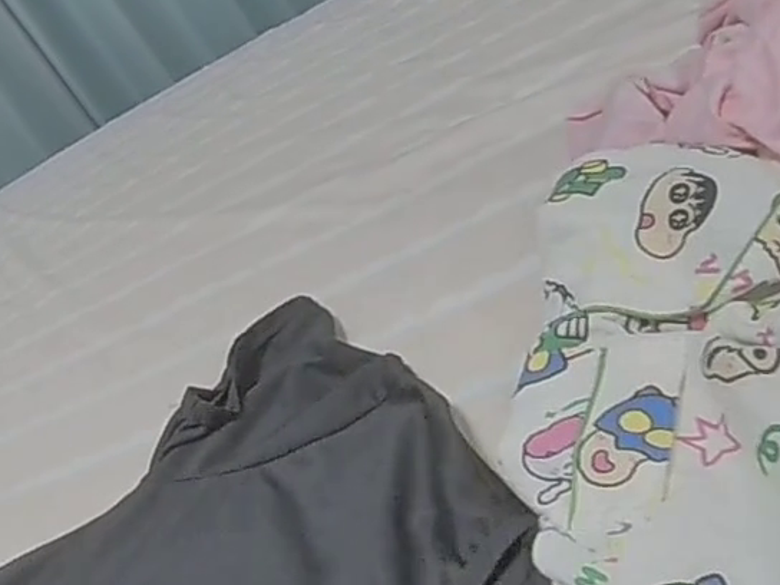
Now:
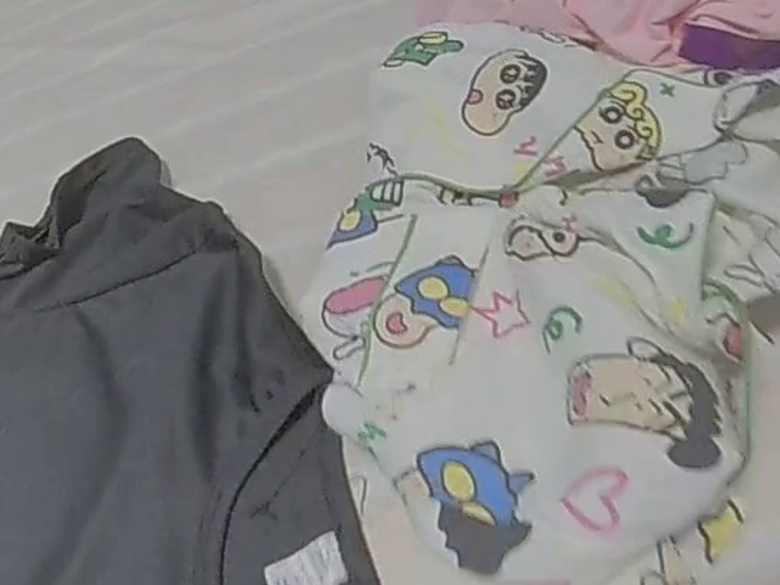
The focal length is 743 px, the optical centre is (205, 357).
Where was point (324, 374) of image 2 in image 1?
[530, 521]
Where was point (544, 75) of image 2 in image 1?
[713, 189]
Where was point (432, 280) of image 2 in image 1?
[632, 413]
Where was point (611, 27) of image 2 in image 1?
[770, 131]
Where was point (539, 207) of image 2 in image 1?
[732, 325]
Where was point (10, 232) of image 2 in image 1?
[191, 397]
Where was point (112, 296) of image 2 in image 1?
[299, 454]
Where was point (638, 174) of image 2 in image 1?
out of view
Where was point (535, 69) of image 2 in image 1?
[703, 185]
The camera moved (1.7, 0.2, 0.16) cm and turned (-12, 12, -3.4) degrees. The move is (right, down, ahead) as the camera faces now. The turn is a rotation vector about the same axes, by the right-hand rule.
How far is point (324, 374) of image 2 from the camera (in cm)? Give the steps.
Same point in image 1: (530, 521)
Lens distortion: too large to triangulate
Depth by eye ≈ 32.4 cm
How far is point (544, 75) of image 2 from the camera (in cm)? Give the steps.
Same point in image 1: (713, 189)
Lens distortion: too large to triangulate
Depth by eye ≈ 31.6 cm
